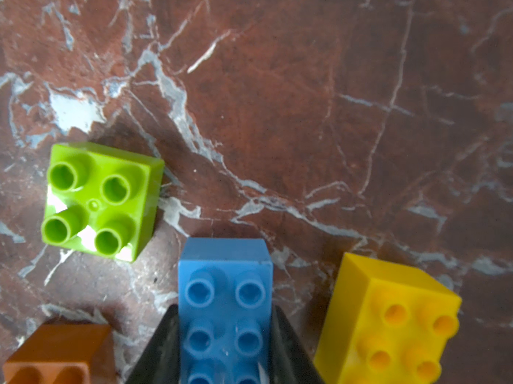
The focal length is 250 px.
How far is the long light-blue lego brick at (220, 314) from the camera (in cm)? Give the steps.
True span: about 3.1 cm
Endpoints: (179, 314), (270, 316)
Span in pixels = sqrt((270 - 179)^2 + (316 - 314)^2) = 91 px
Distance from the camera = focal length * true span / span in pixels = 250 * 3.1 / 91 = 8.5 cm
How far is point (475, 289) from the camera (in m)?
0.102
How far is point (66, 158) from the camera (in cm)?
7.5
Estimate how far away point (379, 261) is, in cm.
9.9
